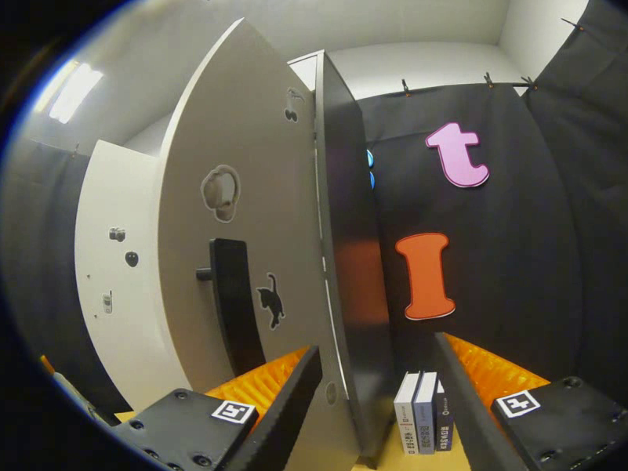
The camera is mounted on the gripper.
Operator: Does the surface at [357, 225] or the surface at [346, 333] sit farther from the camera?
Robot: surface at [357, 225]
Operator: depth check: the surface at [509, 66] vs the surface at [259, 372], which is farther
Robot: surface at [509, 66]
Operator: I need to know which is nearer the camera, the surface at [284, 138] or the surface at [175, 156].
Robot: surface at [175, 156]
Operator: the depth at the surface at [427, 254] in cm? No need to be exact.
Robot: 70
